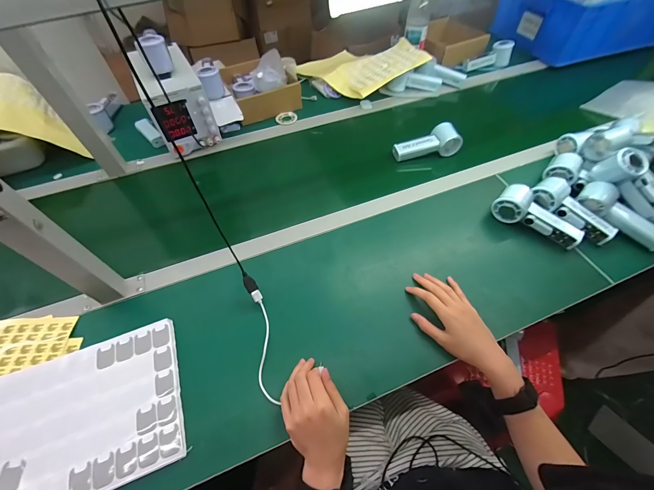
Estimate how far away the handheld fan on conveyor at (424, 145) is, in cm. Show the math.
Edge pixels: (396, 162), (458, 134)
Physical size: about 15.9 cm
Apparent size = sqrt((458 - 396)^2 + (162 - 134)^2) = 68 px
Focal length: about 290 px
Distance = focal length * physical size / apparent size = 290 * 15.9 / 68 = 67.8 cm
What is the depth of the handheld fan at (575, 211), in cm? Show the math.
Edge pixels: (539, 182), (612, 239)
Physical size: about 17.4 cm
Apparent size = sqrt((612 - 539)^2 + (239 - 182)^2) = 93 px
Distance = focal length * physical size / apparent size = 290 * 17.4 / 93 = 54.3 cm
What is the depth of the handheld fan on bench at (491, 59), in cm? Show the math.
Edge pixels: (466, 72), (513, 40)
Physical size: about 18.2 cm
Apparent size = sqrt((513 - 466)^2 + (72 - 40)^2) = 57 px
Distance = focal length * physical size / apparent size = 290 * 18.2 / 57 = 92.6 cm
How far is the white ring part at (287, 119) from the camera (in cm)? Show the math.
Edge pixels: (275, 119), (297, 116)
Physical size: about 6.4 cm
Apparent size = sqrt((297 - 275)^2 + (119 - 116)^2) = 22 px
Distance = focal length * physical size / apparent size = 290 * 6.4 / 22 = 84.4 cm
